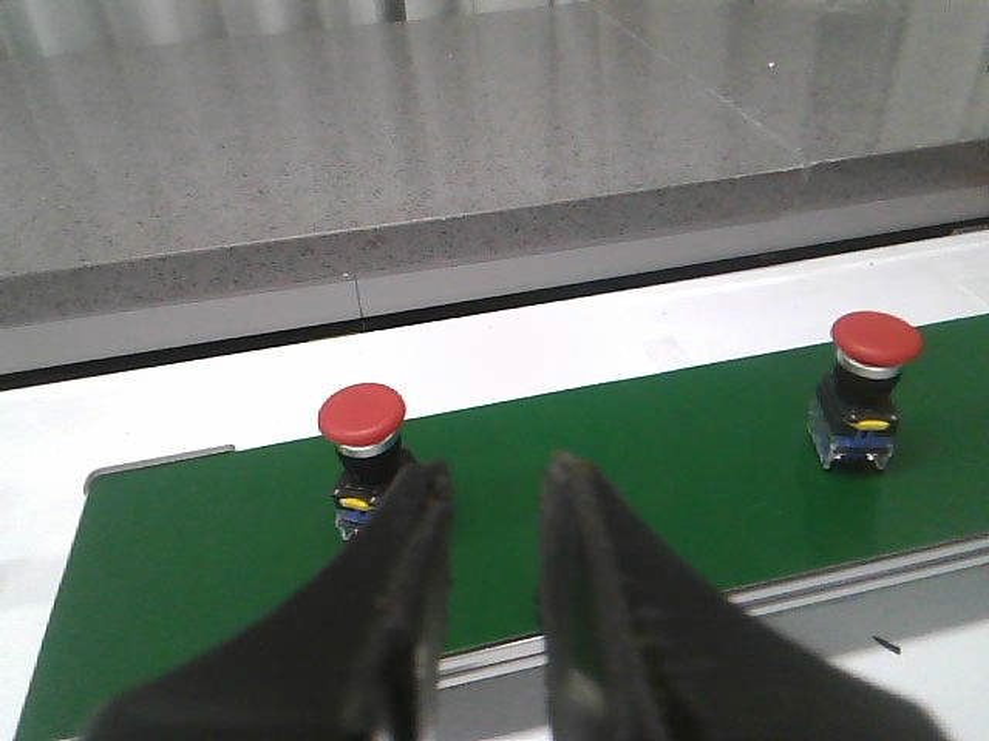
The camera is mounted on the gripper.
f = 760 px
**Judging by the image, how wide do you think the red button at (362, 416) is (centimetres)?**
Around 3.5 cm.

